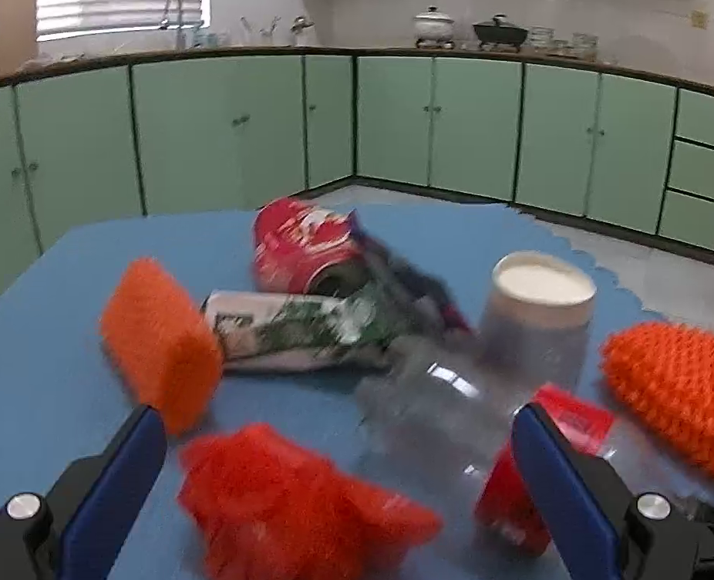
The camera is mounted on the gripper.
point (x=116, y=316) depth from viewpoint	0.264 m
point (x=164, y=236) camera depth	0.480 m
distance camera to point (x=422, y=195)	2.491 m
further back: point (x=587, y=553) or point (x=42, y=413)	Point (x=42, y=413)
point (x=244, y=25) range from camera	2.307 m
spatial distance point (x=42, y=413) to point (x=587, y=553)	0.275 m
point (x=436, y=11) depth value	2.291 m
